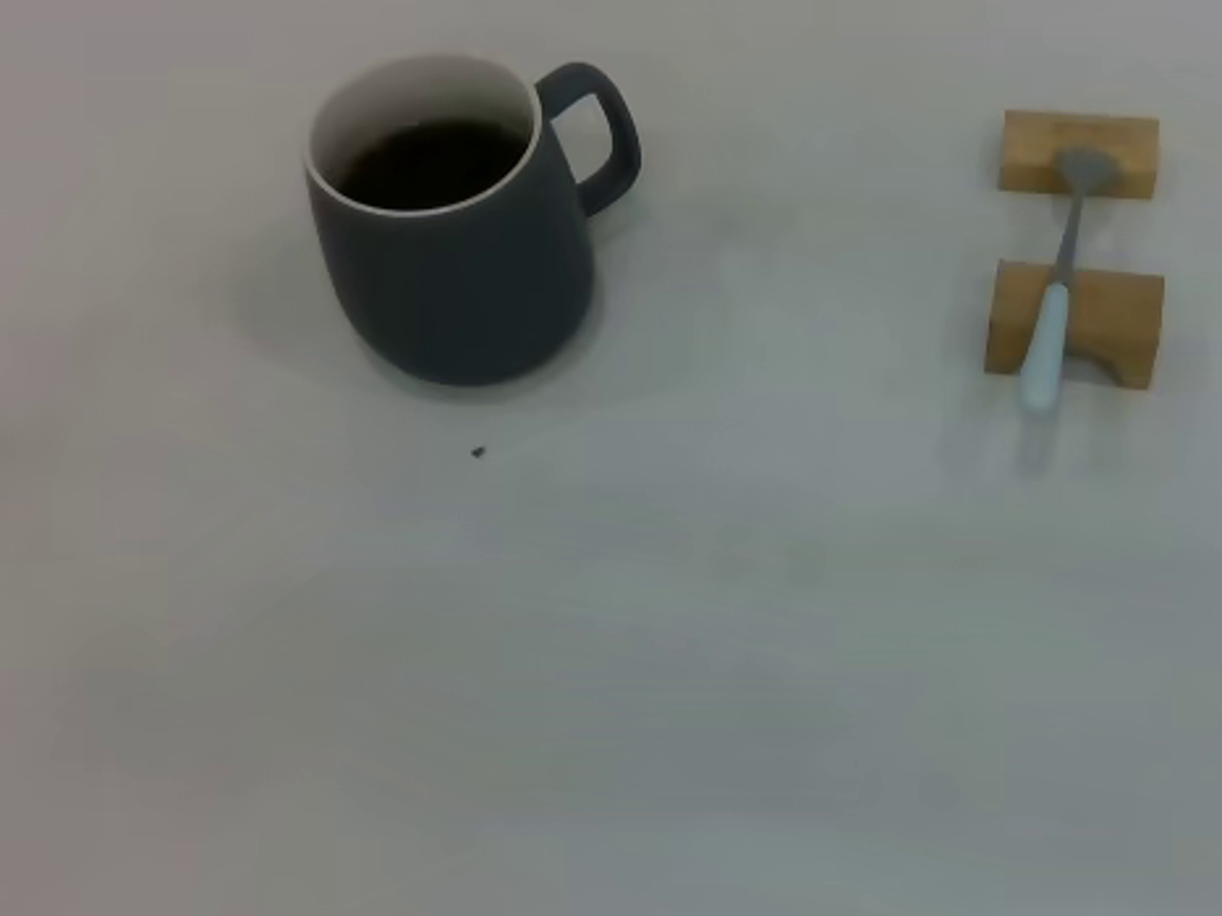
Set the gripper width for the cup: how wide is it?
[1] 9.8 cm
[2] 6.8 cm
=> 1
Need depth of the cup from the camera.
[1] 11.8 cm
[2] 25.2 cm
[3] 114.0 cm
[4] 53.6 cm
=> 4
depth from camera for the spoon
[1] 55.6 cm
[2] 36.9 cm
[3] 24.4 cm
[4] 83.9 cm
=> 1
